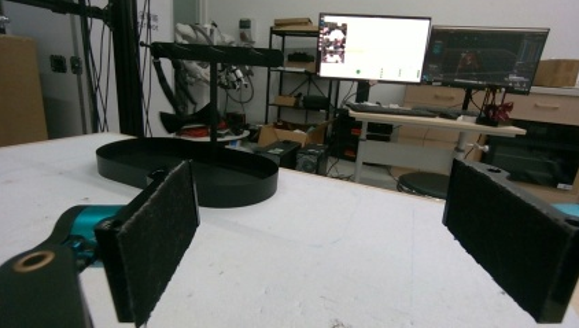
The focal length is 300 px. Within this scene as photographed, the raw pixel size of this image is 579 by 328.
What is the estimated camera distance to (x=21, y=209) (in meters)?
0.323

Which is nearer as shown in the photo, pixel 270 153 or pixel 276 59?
pixel 276 59

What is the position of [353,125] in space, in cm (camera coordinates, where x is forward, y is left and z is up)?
(287.9, -61.5, 37.1)

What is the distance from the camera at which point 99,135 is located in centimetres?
65.6

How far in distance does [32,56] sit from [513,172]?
10.944ft

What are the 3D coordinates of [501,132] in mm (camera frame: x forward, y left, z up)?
(1311, -938, 140)

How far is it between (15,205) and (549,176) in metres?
2.887

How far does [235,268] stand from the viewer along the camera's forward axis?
25.6 centimetres

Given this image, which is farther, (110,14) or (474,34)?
(474,34)

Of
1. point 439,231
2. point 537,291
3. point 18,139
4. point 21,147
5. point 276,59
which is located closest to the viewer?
point 537,291

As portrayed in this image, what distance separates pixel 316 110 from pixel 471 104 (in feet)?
4.731

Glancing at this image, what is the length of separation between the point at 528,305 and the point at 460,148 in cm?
192.1

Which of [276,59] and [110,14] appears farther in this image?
[110,14]

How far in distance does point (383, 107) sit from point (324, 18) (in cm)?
60.6

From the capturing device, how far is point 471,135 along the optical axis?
2.283 meters

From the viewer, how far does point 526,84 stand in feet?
4.975

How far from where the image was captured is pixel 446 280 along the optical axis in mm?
261

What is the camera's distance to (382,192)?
45.6cm

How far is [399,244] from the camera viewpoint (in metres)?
0.311

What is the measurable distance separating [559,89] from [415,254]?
248.5cm

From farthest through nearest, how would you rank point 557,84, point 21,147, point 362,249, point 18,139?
point 557,84 > point 18,139 > point 21,147 > point 362,249

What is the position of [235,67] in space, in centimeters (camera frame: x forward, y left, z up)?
(304.6, 55.5, 98.4)

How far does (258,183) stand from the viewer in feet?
1.229
